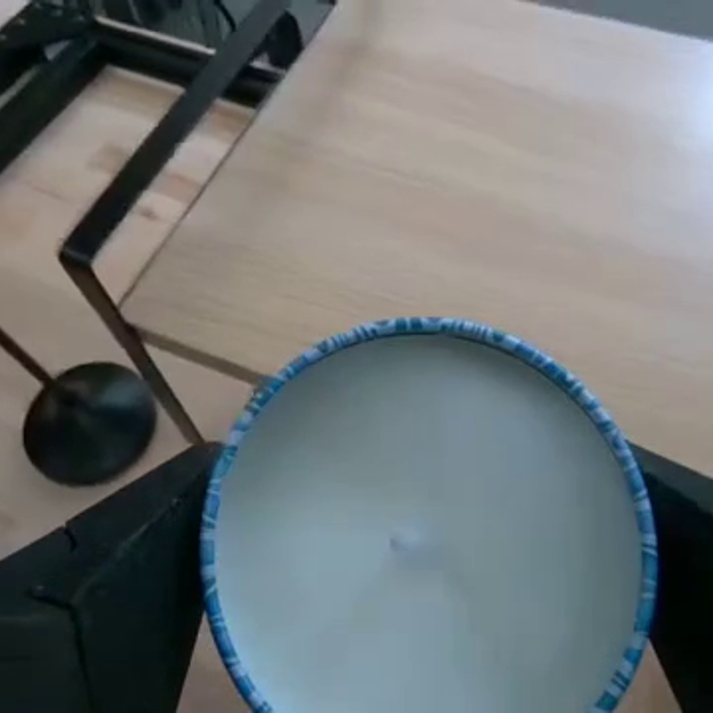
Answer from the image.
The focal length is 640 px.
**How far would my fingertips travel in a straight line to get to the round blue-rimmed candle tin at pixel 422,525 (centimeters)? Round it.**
About 2 cm.

